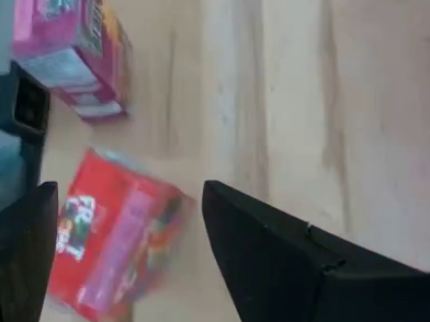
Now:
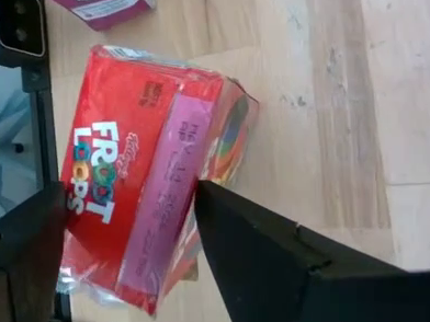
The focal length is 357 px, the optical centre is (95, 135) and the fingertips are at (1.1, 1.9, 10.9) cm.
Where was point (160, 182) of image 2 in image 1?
[116, 240]
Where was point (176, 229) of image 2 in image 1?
[121, 274]
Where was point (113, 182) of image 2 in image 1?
[87, 235]
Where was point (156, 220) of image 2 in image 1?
[110, 265]
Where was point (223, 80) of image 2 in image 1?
[164, 185]
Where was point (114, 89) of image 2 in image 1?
[96, 177]
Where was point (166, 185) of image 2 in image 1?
[119, 243]
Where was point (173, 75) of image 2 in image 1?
[133, 176]
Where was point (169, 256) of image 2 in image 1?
[115, 291]
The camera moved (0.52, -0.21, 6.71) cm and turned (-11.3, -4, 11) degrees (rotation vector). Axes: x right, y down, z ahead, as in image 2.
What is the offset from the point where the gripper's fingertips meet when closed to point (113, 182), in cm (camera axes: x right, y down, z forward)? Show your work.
Match in image 1: (87, 235)
Lens distortion: small
With the camera's turn undone = (87, 235) rotated by (11.3, 4, -11) degrees = (124, 160)
Disparity in y = 160 - 182 = -22 px
Pixels from centre = 160 - 135 = 25 px
Depth = (focal length * move down - pixels from centre * move ahead) / disparity = (357 * (-0.21) - 25 * 6.71) / (-22) = (-74.97 - 167.75) / (-22) = -242.72 / (-22) = 11.0 cm
Right of the camera = (x - centre x) * depth / focal length = (113 - 95) * 11.0 / 357 = 0.6 cm
Down from the camera = (y - centre y) * depth / focal length = (182 - 135) * 11.0 / 357 = 1.4 cm
From the fingertips = (right, down, depth) - fingertips = (0.6, 1.4, 11.0) - (1.1, 1.9, 10.9) = (-0.5, -0.5, 0.1) cm
If I closed now, would that point be between the fingertips? yes
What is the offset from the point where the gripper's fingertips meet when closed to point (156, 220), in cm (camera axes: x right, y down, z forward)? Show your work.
Match in image 1: (110, 265)
Lens distortion: small
With the camera's turn undone = (110, 265) rotated by (11.3, 4, -11) degrees = (151, 183)
Disparity in y = 183 - 220 = -37 px
Pixels from centre = 183 - 135 = 48 px
Depth = (focal length * move down - pixels from centre * move ahead) / disparity = (357 * (-0.21) - 48 * 6.71) / (-37) = (-74.97 - 322.08) / (-37) = -397.05 / (-37) = 10.7 cm
Right of the camera = (x - centre x) * depth / focal length = (156 - 95) * 10.7 / 357 = 1.8 cm
Down from the camera = (y - centre y) * depth / focal length = (220 - 135) * 10.7 / 357 = 2.5 cm
From the fingertips = (right, down, depth) - fingertips = (1.8, 2.5, 10.7) - (1.1, 1.9, 10.9) = (0.7, 0.6, -0.2) cm
If I closed now, would that point be between the fingertips? yes
